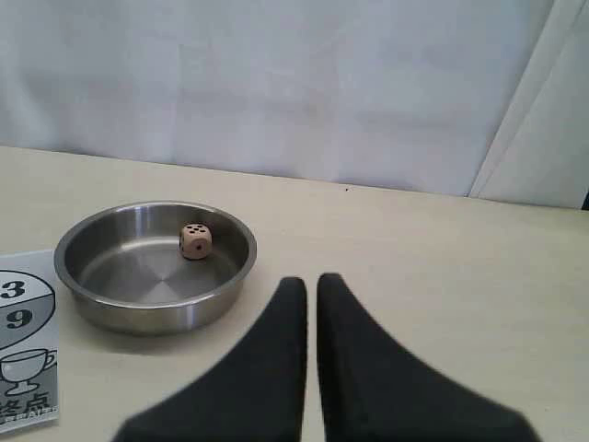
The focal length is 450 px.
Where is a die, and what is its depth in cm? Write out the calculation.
Pixel: (196, 241)
Endpoints: (196, 224), (196, 259)
Apparent size = 259 - 224 = 35 px
Physical size ≈ 3.7 cm
Distance from the camera = focal length * physical size / apparent size = 450 * 3.7 / 35 = 47.6 cm
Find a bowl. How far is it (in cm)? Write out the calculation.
Pixel: (148, 315)
Endpoints: (54, 267), (252, 267)
Apparent size = 252 - 54 = 198 px
Physical size ≈ 16.6 cm
Distance from the camera = focal length * physical size / apparent size = 450 * 16.6 / 198 = 37.7 cm
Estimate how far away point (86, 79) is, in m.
0.63
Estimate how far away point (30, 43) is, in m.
0.60
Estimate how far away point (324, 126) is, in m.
0.67
